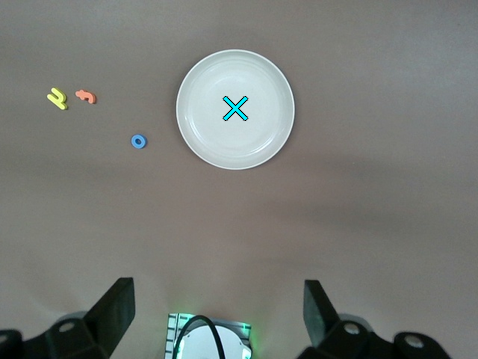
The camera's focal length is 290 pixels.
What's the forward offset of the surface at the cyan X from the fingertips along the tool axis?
around 35.9 cm
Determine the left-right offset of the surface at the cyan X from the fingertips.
right: 0.5 cm
